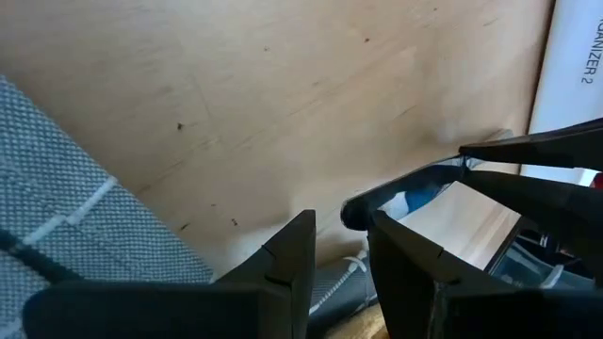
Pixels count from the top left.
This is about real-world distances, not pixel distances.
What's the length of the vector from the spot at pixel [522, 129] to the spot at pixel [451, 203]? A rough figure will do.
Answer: 0.13 m
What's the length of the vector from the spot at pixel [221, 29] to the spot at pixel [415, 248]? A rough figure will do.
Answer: 0.07 m
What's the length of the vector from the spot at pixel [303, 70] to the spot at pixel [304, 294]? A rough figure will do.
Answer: 0.07 m
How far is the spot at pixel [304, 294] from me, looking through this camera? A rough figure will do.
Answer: 0.08 m
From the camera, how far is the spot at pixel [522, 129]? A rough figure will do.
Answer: 0.27 m
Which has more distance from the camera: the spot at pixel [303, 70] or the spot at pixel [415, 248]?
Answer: the spot at pixel [303, 70]
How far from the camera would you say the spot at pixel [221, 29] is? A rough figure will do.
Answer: 0.08 m
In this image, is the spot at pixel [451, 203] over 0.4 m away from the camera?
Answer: no
